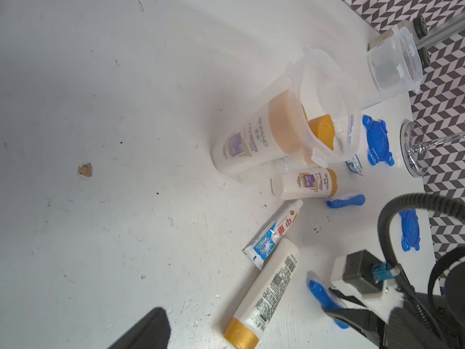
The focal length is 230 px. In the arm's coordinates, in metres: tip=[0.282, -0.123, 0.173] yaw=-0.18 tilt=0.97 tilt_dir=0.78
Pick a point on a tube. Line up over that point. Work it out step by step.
Tube: at (252, 316)
Going straight down, the gripper lands at: (155, 278)
Error right in the image ~ 0.093 m
Error up in the image ~ -0.038 m
Image right, in the arm's axes = (cos(yaw), sin(yaw)) = (cos(-0.18), sin(-0.18)) = (0.984, -0.179)
Image up, in the arm's axes = (-sin(yaw), cos(yaw)) = (0.179, 0.984)
Move = error right * image right + error up * image up = 0.093 * (0.984, -0.179) + (-0.038) * (0.179, 0.984) = (0.085, -0.054) m
Goal = tip + move = (0.282, -0.123) + (0.085, -0.054) = (0.367, -0.177) m
Length of the move = sqrt(0.085**2 + (-0.054)**2) = 0.101 m
Lined up before moving (within 0.02 m)? 0.101 >= 0.02, so no
